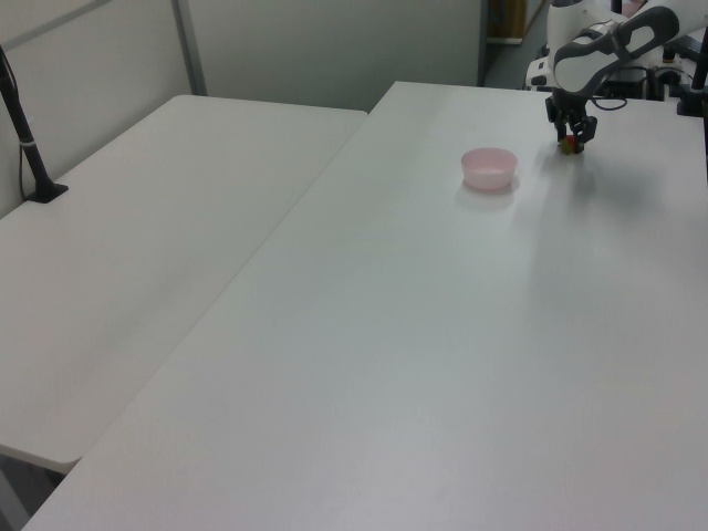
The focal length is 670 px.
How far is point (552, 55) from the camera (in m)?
1.352
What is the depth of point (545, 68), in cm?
138.6
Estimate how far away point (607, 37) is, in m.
1.146
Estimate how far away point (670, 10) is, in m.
1.060
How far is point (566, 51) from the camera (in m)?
1.227
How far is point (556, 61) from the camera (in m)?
1.244
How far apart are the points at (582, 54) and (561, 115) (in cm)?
29.0
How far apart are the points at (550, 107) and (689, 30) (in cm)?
44.6
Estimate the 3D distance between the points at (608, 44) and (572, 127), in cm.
32.3
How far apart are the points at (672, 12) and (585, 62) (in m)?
0.167
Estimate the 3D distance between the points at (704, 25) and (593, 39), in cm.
19.8
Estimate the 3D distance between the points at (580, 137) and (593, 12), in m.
0.294
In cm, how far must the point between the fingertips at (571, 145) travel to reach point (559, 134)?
3.7
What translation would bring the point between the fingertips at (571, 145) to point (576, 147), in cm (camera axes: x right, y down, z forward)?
0.0, 1.2, -3.8
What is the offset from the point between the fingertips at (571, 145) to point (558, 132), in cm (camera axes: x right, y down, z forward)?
-3.0, -3.0, -0.1
